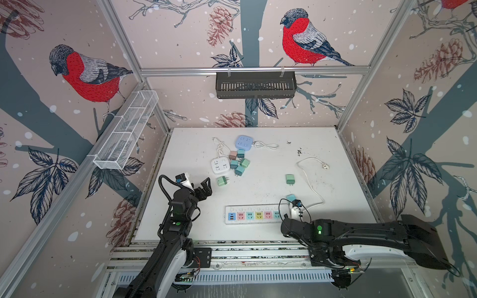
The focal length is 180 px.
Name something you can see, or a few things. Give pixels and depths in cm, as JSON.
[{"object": "pink plug adapter", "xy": [233, 154], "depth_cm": 107.9}, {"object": "white wire mesh shelf", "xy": [115, 152], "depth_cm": 71.9}]
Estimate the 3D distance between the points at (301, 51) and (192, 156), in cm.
82.7
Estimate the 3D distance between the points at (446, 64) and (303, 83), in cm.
55.9
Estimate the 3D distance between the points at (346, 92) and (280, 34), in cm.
52.9
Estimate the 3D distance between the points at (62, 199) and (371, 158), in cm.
128.5
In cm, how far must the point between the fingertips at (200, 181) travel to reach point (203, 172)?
17.1
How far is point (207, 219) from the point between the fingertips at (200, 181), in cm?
18.4
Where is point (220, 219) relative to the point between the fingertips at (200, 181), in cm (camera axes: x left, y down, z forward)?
-9.4, 17.9, -0.7
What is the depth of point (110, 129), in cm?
73.4
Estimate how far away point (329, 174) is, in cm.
100.4
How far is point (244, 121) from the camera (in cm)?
124.4
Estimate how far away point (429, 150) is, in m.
0.638
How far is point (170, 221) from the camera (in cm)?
64.0
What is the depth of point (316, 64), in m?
0.947
